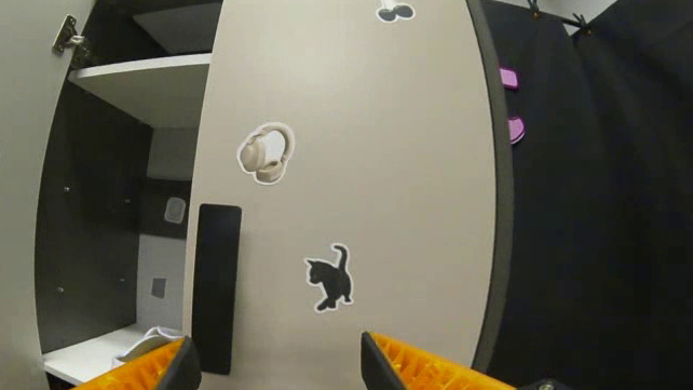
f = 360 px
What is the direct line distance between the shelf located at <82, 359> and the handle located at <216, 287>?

about 0.348 m

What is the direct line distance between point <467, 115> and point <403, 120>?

about 0.058 m

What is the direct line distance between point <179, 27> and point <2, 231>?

about 0.450 m

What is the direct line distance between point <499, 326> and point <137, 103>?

about 0.556 m

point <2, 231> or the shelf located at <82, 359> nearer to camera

point <2, 231>

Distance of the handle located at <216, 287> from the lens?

about 0.214 m

